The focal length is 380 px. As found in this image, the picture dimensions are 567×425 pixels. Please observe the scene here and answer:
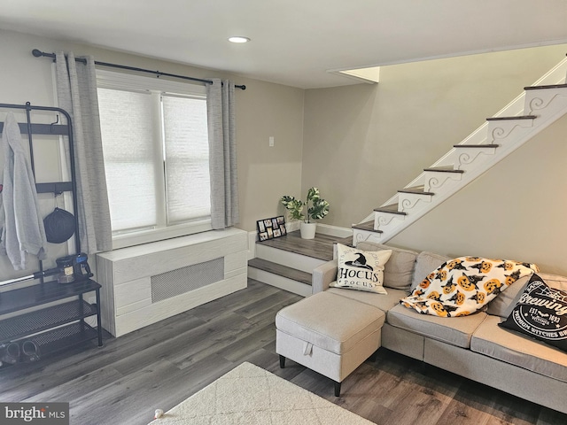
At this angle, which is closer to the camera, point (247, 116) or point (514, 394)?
point (514, 394)

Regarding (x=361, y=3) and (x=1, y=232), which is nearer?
(x=361, y=3)

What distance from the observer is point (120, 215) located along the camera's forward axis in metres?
3.49

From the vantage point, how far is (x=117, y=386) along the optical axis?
2562 millimetres

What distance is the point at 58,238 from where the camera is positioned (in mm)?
2953

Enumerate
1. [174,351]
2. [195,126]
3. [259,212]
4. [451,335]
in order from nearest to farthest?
[451,335], [174,351], [195,126], [259,212]

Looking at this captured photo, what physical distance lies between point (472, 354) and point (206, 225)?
112 inches

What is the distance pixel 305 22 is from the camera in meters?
2.39

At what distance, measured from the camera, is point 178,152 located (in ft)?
12.8

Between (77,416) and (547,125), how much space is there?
12.1 ft

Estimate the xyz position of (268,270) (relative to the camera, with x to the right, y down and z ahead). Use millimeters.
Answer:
(-170, 674, 4418)

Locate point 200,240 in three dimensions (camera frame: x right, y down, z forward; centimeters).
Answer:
(-85, 29, 389)

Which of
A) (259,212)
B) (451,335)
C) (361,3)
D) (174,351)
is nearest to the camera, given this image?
(361,3)

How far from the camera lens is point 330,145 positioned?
515 centimetres

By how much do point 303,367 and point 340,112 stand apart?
3.32 m

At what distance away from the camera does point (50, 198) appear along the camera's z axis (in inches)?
118

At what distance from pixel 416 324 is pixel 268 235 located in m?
2.59

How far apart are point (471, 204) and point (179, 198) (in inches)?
109

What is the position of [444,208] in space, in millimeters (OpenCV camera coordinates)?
(1389, -34, 3287)

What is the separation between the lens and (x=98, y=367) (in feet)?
9.12

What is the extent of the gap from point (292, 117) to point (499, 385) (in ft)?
12.7

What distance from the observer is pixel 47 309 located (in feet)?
10.0

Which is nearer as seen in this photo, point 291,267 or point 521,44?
point 521,44
